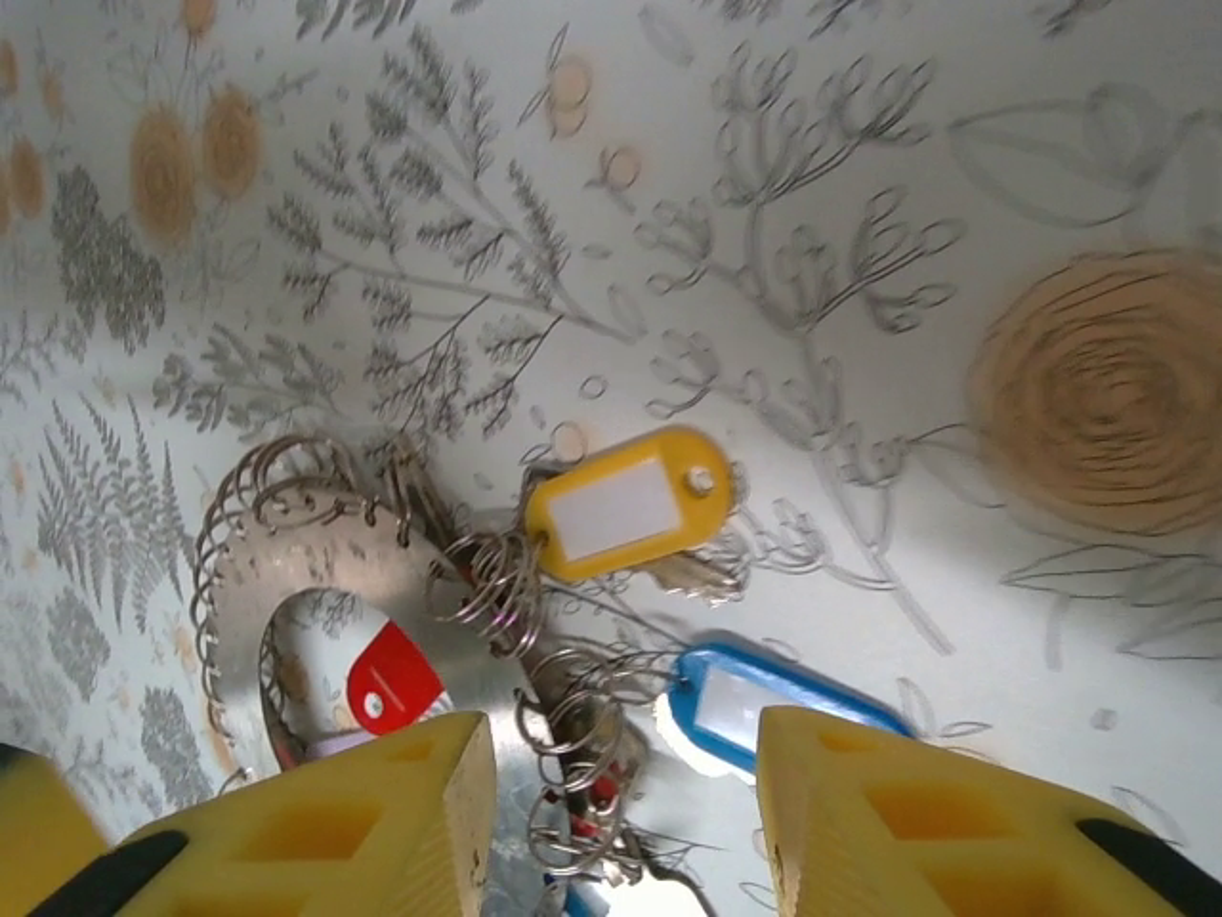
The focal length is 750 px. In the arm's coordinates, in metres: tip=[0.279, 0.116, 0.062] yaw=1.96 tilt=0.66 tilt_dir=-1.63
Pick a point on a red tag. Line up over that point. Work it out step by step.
Red tag: at (396, 682)
Going straight down, the gripper lands at: (785, 613)
Gap right in the picture ≈ -0.094 m
Gap up in the picture ≈ -0.033 m
Picture right, in the arm's axes = (cos(yaw), sin(yaw)) = (cos(1.96), sin(1.96)) = (-0.379, 0.925)
Picture up, in the arm's axes = (-sin(yaw), cos(yaw)) = (-0.925, -0.379)
Move = gap right × picture right + gap up × picture up = -0.094 × (-0.379, 0.925) + (-0.033) × (-0.925, -0.379) = (0.066, -0.074) m
Target = tip + move = (0.279, 0.116) + (0.066, -0.074) = (0.345, 0.042) m
Length of the move = √(0.066² + (-0.074)²) = 0.099 m
Lined up before moving (within 0.02 m)? 0.099 ≥ 0.02, so no
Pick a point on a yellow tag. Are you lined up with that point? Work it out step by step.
Yellow tag: at (619, 501)
Going straight down, the gripper lands at: (785, 613)
Gap right in the picture ≈ -0.035 m
Gap up in the picture ≈ 0.018 m
Picture right, in the arm's axes = (cos(yaw), sin(yaw)) = (cos(1.96), sin(1.96)) = (-0.379, 0.925)
Picture up, in the arm's axes = (-sin(yaw), cos(yaw)) = (-0.925, -0.379)
Move = gap right × picture right + gap up × picture up = -0.035 × (-0.379, 0.925) + 0.018 × (-0.925, -0.379) = (-0.003, -0.039) m
Target = tip + move = (0.279, 0.116) + (-0.003, -0.039) = (0.276, 0.077) m
Length of the move = √((-0.003)² + (-0.039)²) = 0.039 m
Lined up (within 0.02 m)? 0.039 ≥ 0.02, so no
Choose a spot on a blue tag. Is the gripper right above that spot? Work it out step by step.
Blue tag: at (732, 700)
Going straight down, the gripper lands at: (785, 613)
Gap right in the picture ≈ -0.010 m
Gap up in the picture ≈ -0.019 m
Picture right, in the arm's axes = (cos(yaw), sin(yaw)) = (cos(1.96), sin(1.96)) = (-0.379, 0.925)
Picture up, in the arm's axes = (-sin(yaw), cos(yaw)) = (-0.925, -0.379)
Move = gap right × picture right + gap up × picture up = -0.010 × (-0.379, 0.925) + (-0.019) × (-0.925, -0.379) = (0.021, -0.002) m
Target = tip + move = (0.279, 0.116) + (0.021, -0.002) = (0.300, 0.114) m
Length of the move = √(0.021² + (-0.002)²) = 0.021 m
Lined up (within 0.02 m)? 0.021 ≥ 0.02, so no
